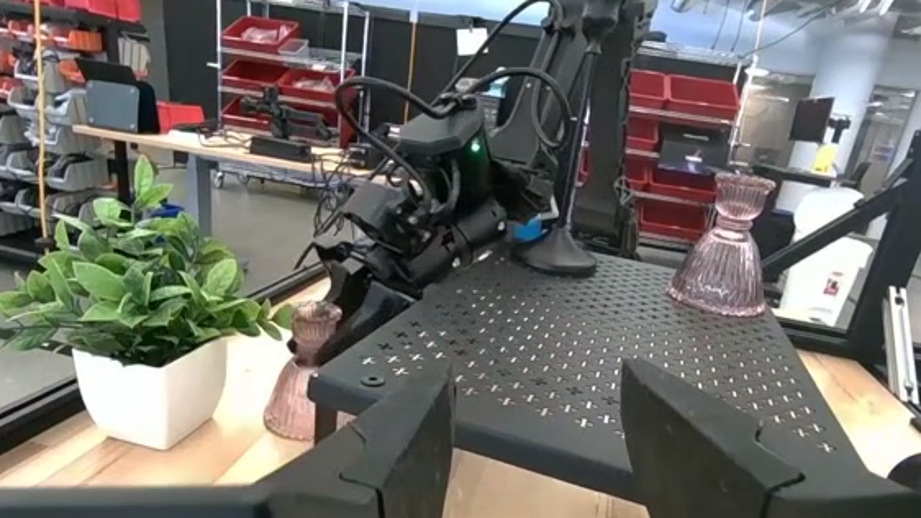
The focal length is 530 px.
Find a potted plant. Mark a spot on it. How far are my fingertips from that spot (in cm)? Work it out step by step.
Where the fingertips would meet: at (542, 386), depth ≈ 11.0 cm
Potted plant: at (130, 297), depth ≈ 29.7 cm
Ahead = object depth - fingertip depth = 29.7 - 11.0 = 18.7 cm
Right of the fingertips ≈ -21.5 cm
Down from the fingertips ≈ -1.7 cm
Total distance = sqrt(ahead^2 + right^2 + down^2) = sqrt(18.7^2 + (-21.5)^2 + (-1.7)^2) = 28.5 cm
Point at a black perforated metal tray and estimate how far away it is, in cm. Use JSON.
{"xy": [533, 331], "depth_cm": 28.5}
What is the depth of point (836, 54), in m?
3.810
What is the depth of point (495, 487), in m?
0.370
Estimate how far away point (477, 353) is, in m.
0.251
